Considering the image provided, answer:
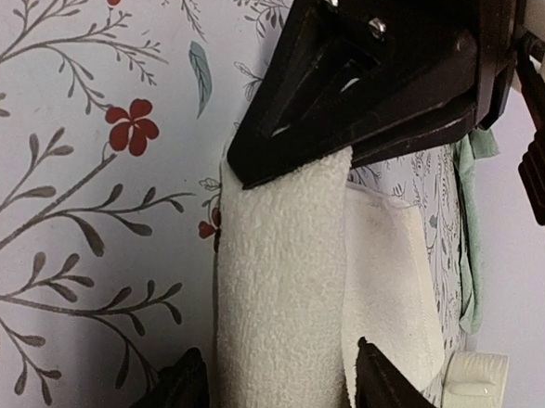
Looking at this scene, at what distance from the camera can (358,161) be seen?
0.10 metres

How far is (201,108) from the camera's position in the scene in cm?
11.1

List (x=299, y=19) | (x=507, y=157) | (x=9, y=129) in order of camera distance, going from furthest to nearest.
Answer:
(x=507, y=157)
(x=299, y=19)
(x=9, y=129)

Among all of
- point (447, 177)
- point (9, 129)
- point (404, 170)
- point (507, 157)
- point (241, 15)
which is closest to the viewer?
point (9, 129)

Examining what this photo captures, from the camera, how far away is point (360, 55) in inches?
4.08

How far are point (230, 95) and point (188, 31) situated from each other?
0.104 feet

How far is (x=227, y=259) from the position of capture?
0.10m

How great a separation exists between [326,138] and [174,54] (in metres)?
0.07

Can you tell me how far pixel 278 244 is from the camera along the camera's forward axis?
91 mm

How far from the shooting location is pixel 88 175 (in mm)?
79

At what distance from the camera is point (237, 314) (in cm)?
9.1

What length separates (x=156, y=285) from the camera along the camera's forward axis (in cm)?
9.1

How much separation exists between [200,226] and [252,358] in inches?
1.84

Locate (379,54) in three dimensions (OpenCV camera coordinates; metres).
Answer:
(0.032, -0.044, 0.083)

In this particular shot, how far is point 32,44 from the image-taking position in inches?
2.60

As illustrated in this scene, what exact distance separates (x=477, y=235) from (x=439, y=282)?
17.0 cm

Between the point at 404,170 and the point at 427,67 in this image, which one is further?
the point at 404,170

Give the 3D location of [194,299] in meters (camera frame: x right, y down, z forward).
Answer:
(-0.026, 0.032, 0.100)

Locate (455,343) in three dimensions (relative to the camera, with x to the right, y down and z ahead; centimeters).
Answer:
(27.1, 20.9, 38.5)

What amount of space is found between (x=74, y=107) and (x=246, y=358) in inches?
3.50

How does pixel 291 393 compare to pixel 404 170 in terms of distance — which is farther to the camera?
pixel 404 170

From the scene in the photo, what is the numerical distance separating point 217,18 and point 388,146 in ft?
0.30

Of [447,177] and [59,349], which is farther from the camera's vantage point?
[447,177]
